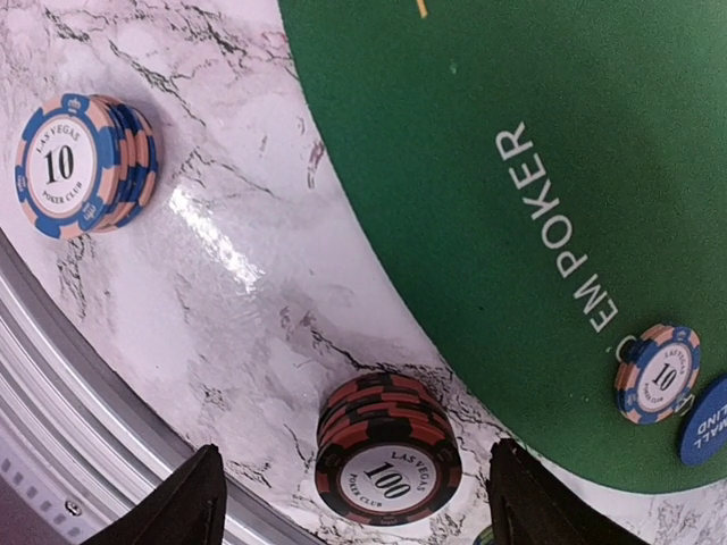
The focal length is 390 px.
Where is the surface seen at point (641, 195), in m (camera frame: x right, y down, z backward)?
(0.091, -0.024, -0.100)

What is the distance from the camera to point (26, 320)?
0.116 metres

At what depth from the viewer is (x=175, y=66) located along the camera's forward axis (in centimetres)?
9.5

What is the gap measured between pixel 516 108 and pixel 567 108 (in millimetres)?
17

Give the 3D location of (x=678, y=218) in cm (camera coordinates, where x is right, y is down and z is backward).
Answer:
(11.0, -1.8, -10.1)

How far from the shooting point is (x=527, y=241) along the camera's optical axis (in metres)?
0.103

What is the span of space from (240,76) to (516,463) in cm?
12.1

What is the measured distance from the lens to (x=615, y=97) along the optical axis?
9.3cm

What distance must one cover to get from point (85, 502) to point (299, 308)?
0.157 meters

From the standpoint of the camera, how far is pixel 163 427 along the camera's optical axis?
0.123m

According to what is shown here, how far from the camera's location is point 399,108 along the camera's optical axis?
0.096 metres

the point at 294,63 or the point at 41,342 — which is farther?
the point at 41,342

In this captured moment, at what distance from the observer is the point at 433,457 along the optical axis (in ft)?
0.300

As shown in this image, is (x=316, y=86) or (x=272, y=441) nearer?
(x=316, y=86)

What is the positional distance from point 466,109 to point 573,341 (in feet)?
0.255

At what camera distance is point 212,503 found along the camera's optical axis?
8.1cm

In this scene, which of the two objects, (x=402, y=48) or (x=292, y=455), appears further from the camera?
(x=292, y=455)

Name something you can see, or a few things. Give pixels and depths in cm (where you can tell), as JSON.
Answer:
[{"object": "blue button", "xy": [707, 422]}, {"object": "green felt", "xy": [545, 170], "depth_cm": 9.9}, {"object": "metal rail", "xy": [68, 386], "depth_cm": 12.2}]
